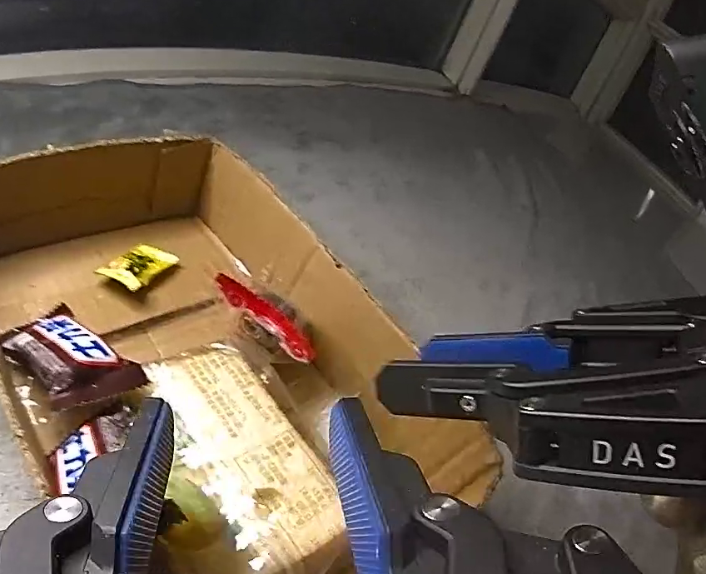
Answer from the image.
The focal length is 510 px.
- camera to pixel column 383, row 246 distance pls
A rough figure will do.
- Approximately 16 inches.
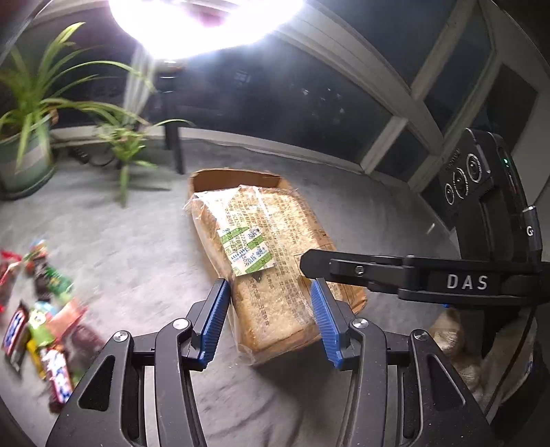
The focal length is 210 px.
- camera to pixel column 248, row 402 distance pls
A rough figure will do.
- Approximately 6 inches.
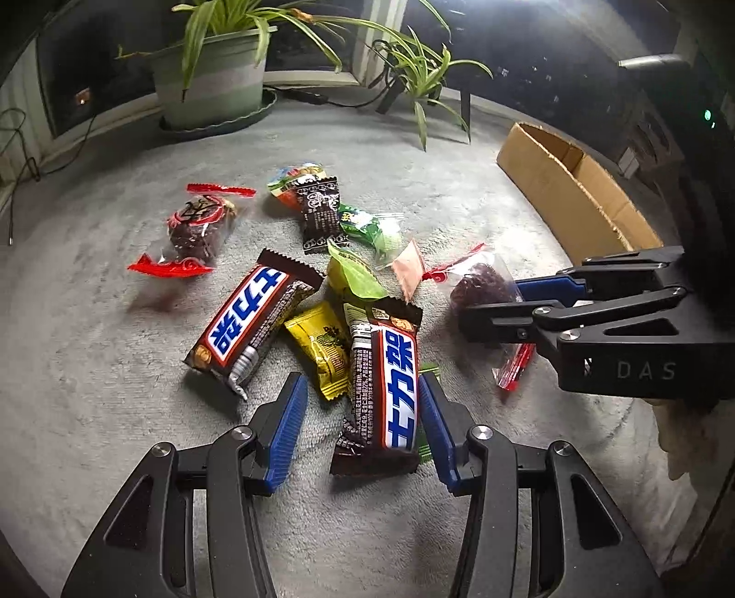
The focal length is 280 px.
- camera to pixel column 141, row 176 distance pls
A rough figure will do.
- Approximately 8 inches.
